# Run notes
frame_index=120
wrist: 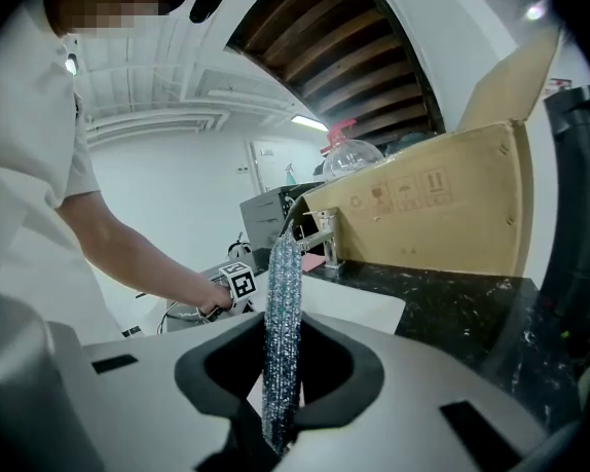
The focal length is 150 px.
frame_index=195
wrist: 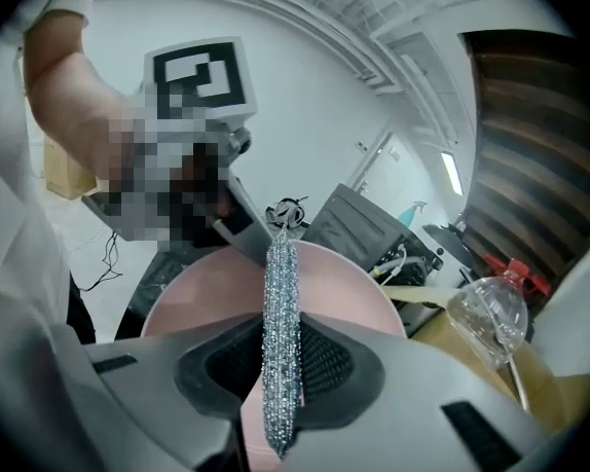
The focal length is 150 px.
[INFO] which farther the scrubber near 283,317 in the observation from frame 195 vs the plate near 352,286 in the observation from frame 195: The plate
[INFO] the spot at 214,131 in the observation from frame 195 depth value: 3 in
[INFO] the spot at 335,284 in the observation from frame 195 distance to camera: 6 in
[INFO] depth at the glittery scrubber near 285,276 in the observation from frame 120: 4 in
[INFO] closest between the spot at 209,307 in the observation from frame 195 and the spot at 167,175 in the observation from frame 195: The spot at 167,175 in the observation from frame 195
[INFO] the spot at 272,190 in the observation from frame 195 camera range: 81 in
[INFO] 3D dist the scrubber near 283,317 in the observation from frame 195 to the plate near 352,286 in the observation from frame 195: 4 in
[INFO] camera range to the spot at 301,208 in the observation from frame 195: 79 in
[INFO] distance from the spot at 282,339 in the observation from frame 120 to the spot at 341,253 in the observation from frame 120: 16 in
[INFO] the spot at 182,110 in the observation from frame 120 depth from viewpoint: 52 in
